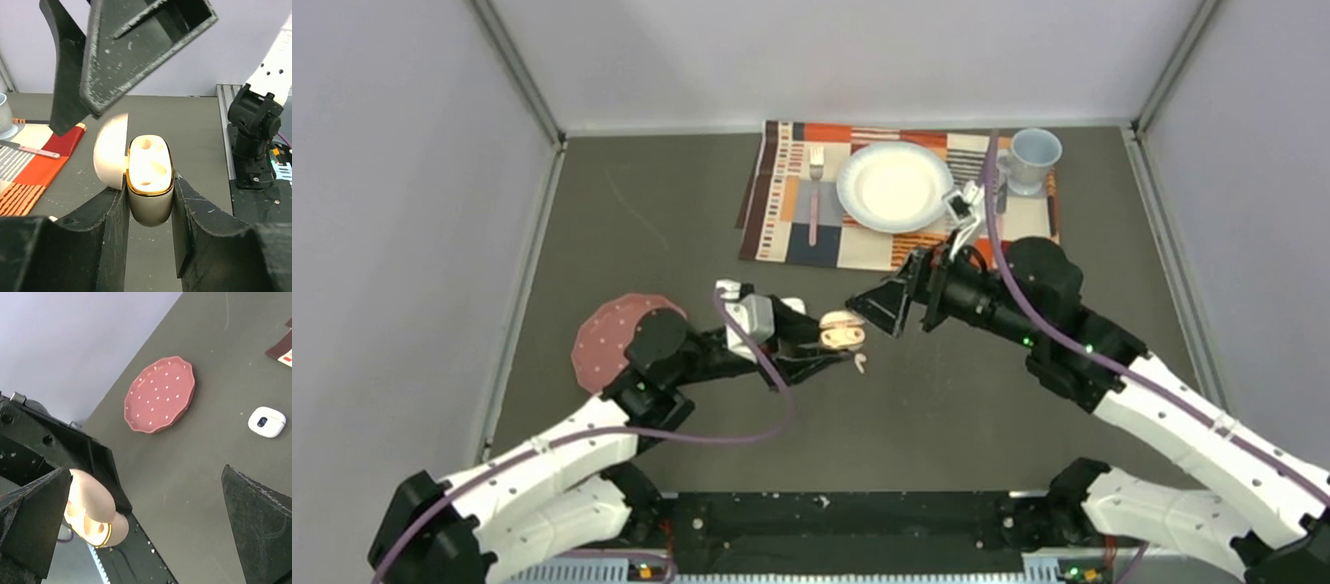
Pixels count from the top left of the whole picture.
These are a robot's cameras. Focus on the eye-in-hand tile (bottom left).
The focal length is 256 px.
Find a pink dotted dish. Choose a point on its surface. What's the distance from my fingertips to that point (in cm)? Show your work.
Where the fingertips would meet: at (146, 473), depth ≈ 14.9 cm
Pink dotted dish: at (159, 394), depth ≈ 59.6 cm
Forward = object depth - fingertip depth = 59.6 - 14.9 = 44.7 cm
Right of the fingertips ≈ 2.0 cm
Down from the fingertips ≈ -12.3 cm
Total distance = sqrt(forward^2 + right^2 + down^2) = sqrt(44.7^2 + 2.0^2 + (-12.3)^2) = 46.4 cm
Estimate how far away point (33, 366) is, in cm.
66.6
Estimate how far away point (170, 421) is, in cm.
52.9
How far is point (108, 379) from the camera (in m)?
0.789
